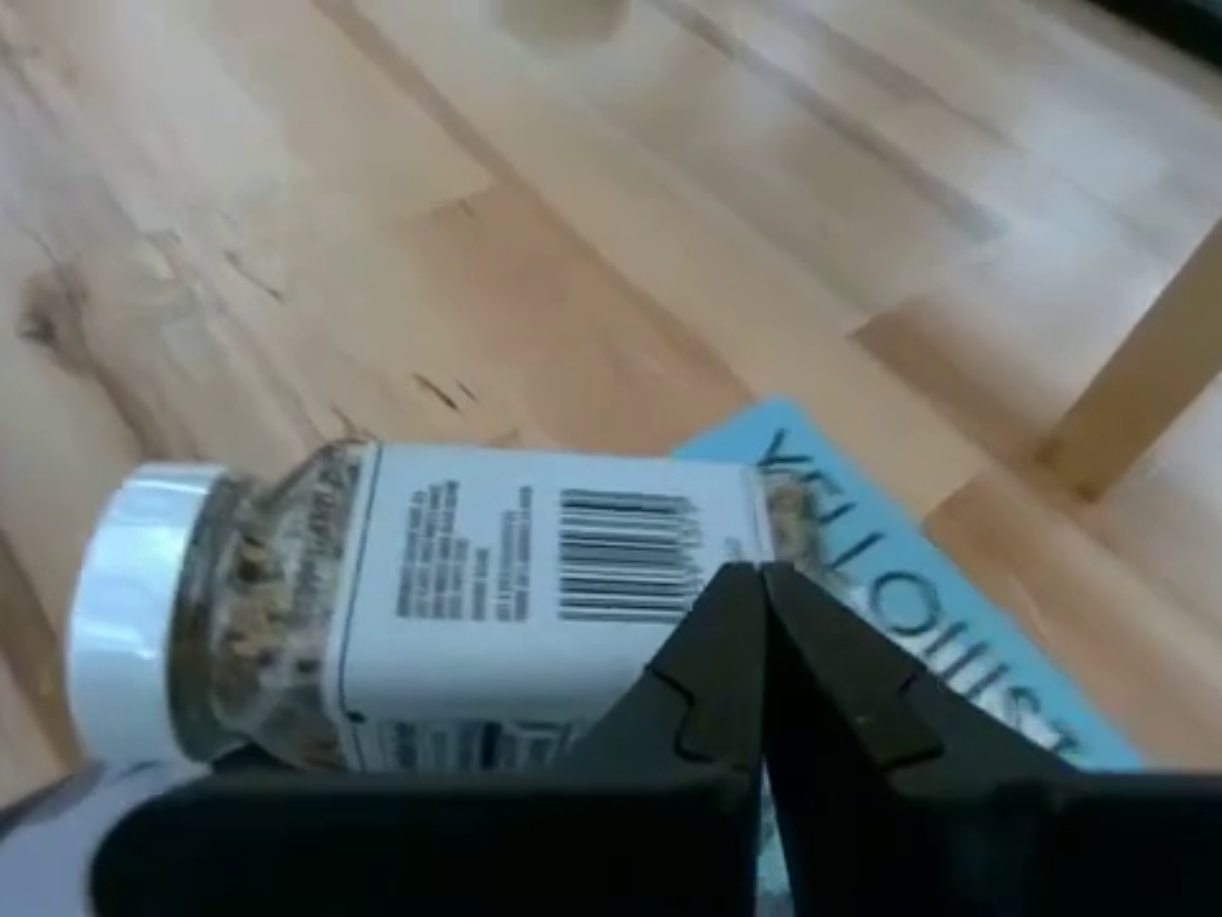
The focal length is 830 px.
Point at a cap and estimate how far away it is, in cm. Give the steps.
Position in the image: (136, 729)
Opposite edges: (145, 464), (148, 760)
Apparent size = √((148 − 145)² + (760 − 464)²) = 296 px
True size ≈ 4.2 cm
Distance = focal length × true size ÷ apparent size = 830 × 4.2 ÷ 296 = 11.8 cm
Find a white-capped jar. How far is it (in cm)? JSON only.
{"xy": [395, 612], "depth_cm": 11.2}
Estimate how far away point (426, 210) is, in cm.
24.5
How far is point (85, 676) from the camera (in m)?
0.11
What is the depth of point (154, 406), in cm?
19.1
